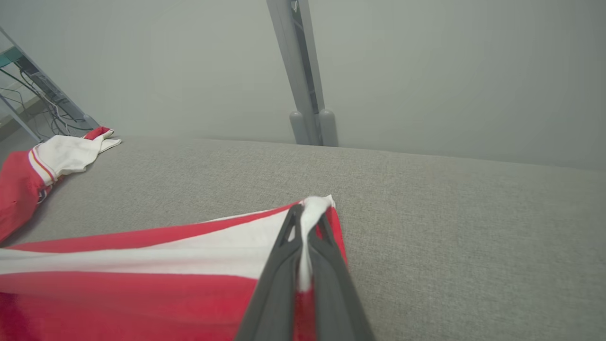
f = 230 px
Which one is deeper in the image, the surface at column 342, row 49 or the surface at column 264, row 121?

Of the two, the surface at column 264, row 121 and the surface at column 342, row 49, the farther is the surface at column 264, row 121.

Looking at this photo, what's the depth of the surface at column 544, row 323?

The distance from the camera to the surface at column 544, row 323 is 0.138 meters.

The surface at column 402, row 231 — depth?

The range from the camera to the surface at column 402, row 231 is 0.200 meters.

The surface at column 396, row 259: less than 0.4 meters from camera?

yep

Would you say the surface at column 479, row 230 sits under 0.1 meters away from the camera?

nope

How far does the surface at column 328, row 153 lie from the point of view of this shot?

As far as I can tell, the surface at column 328, row 153 is 0.299 meters from the camera.

